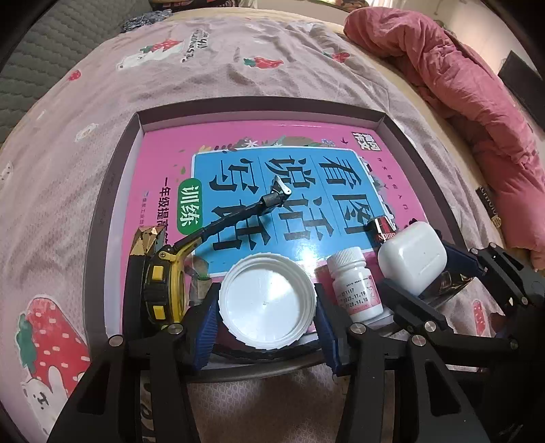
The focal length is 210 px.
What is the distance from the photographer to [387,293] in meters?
0.11

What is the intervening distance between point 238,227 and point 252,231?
0.41 inches

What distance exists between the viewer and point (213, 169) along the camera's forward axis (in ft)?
0.56

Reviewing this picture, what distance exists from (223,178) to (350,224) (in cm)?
11.0

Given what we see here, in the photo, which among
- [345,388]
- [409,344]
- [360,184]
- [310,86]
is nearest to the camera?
[409,344]

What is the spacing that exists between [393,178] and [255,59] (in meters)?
0.32

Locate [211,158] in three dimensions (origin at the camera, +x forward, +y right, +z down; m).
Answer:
(0.174, -0.051, -0.067)

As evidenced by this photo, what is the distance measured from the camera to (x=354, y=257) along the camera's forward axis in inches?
4.83

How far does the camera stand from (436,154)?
9.87 inches

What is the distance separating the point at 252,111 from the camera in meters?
0.20

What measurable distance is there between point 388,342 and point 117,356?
0.11 m

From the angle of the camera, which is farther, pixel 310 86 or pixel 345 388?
pixel 310 86

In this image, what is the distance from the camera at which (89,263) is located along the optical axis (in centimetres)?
9.5

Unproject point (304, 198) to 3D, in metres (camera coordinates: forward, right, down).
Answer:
(0.167, 0.029, -0.029)

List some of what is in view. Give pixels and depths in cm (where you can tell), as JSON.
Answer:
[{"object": "dark shallow tray", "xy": [112, 191], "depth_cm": 12.9}, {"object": "red quilt", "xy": [460, 85]}, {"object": "white ribbed jar lid", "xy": [267, 302], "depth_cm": 10.7}, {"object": "yellow tape measure", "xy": [164, 290], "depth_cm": 8.6}, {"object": "small white pill bottle", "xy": [356, 286], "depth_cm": 11.4}, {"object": "pink strawberry-print bedspread", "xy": [238, 68], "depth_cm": 25.9}]

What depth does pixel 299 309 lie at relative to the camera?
10.6 centimetres

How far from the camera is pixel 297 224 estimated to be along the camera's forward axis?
155mm

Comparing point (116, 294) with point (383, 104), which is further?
point (383, 104)
